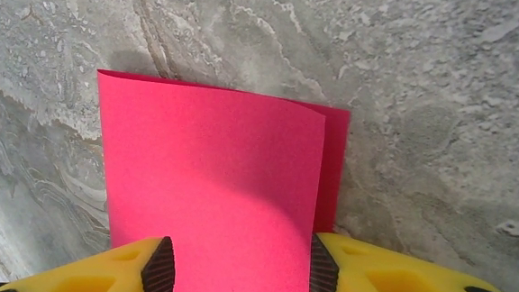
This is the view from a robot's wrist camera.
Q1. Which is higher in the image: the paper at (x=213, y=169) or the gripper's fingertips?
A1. the paper at (x=213, y=169)

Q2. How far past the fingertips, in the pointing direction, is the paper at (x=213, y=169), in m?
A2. 0.026 m

